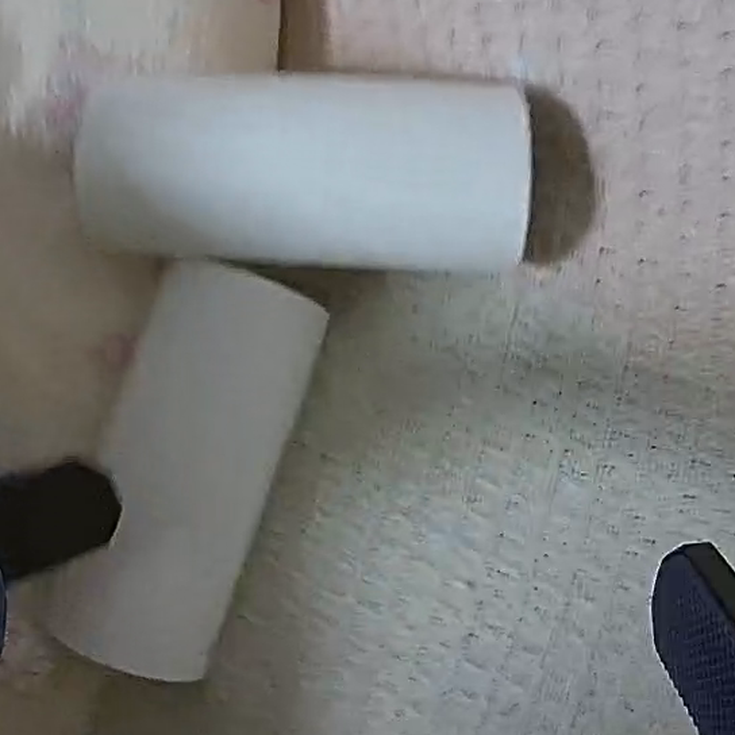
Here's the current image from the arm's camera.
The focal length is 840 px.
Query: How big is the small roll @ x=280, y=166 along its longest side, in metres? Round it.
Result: 0.10 m
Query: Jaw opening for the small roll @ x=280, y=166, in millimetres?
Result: 40 mm
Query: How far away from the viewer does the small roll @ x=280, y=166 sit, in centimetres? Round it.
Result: 17 cm
